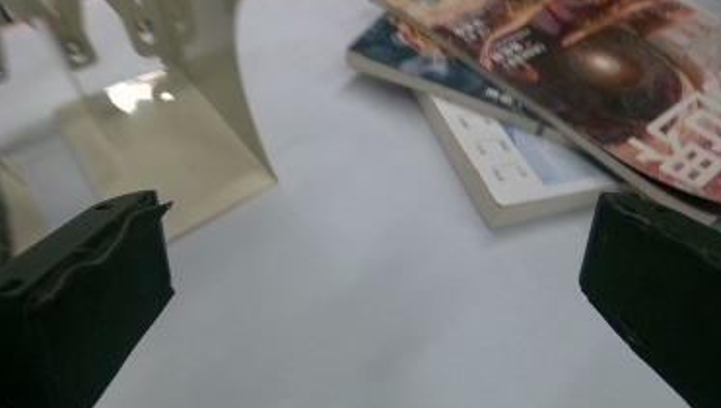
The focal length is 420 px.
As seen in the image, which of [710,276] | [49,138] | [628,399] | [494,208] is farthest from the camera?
[49,138]

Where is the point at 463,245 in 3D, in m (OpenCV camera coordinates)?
(0.054, 0.022, 0.225)

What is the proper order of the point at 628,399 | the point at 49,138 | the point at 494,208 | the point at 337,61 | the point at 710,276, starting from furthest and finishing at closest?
the point at 337,61 > the point at 49,138 > the point at 494,208 > the point at 628,399 > the point at 710,276

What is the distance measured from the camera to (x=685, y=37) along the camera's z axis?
0.300 meters

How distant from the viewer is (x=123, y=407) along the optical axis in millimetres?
170

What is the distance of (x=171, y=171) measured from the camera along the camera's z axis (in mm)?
242

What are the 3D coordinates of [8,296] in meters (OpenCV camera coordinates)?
(-0.044, 0.012, 0.051)

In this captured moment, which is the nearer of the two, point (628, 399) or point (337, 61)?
point (628, 399)

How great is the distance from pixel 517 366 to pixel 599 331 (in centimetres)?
4.6

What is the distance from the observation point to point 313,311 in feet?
0.653

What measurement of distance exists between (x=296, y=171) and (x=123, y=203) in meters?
0.173

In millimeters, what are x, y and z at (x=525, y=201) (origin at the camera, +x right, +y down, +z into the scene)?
(86, -1, 222)

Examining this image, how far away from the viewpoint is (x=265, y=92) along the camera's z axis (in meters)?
0.290

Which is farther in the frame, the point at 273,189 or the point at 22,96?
the point at 22,96

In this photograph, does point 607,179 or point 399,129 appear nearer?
point 607,179

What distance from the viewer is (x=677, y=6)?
32.4cm

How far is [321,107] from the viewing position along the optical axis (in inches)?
11.15

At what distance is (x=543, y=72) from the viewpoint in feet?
0.872

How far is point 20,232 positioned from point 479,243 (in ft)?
0.795

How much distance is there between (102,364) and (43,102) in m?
0.283

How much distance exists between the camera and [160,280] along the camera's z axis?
0.081 m

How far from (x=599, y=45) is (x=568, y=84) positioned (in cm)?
5.5

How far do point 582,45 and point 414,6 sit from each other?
116 mm
